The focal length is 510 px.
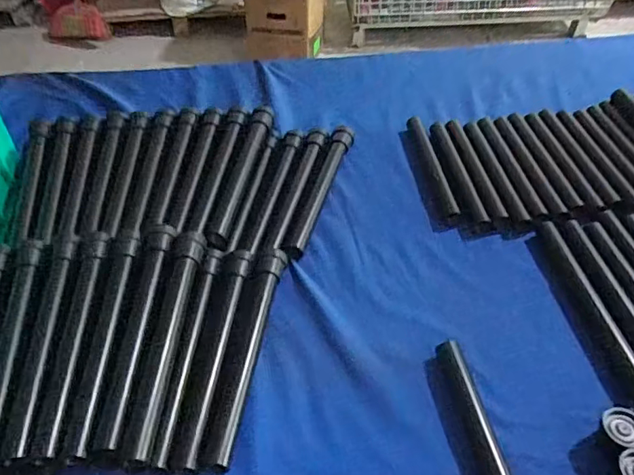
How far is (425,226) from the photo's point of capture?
66.1cm

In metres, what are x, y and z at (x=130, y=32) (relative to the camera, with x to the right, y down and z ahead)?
(-0.892, -0.983, 2.439)

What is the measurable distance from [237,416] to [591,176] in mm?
542

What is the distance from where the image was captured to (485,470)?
1.457 feet

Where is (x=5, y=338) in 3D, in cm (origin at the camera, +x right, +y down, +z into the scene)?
(-30.5, 9.9, 49.8)

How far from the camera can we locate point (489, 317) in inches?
21.84

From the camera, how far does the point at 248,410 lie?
19.00 inches

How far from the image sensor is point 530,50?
37.65 inches

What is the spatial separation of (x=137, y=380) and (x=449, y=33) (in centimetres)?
217.1

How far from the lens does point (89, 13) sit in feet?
7.691

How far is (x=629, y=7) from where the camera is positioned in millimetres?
2340

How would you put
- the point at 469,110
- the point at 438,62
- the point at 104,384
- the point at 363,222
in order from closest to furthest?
the point at 104,384, the point at 363,222, the point at 469,110, the point at 438,62

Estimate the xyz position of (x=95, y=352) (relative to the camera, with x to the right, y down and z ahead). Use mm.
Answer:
(-212, 110, 488)

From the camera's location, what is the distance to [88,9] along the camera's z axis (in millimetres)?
2335

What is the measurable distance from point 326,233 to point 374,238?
2.38 inches

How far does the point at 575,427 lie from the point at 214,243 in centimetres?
41.9

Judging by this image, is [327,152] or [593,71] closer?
[327,152]

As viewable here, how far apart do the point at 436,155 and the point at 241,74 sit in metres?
0.408

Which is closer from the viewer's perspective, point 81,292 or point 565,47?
point 81,292

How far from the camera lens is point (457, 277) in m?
0.596

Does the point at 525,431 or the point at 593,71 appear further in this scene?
the point at 593,71

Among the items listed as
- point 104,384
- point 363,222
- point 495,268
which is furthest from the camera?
point 363,222

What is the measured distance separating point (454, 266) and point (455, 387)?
6.63 inches
